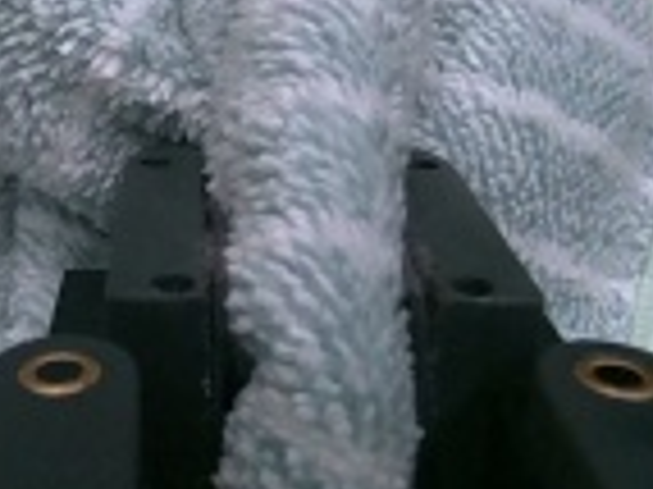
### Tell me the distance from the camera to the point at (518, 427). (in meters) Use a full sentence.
Measured from the camera, the point at (518, 427) is 0.078 meters away.

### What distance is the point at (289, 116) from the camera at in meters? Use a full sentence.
The point at (289, 116) sits 0.088 meters from the camera.

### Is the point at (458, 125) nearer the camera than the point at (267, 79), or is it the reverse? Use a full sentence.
Between the point at (458, 125) and the point at (267, 79), the lens is nearest to the point at (267, 79).

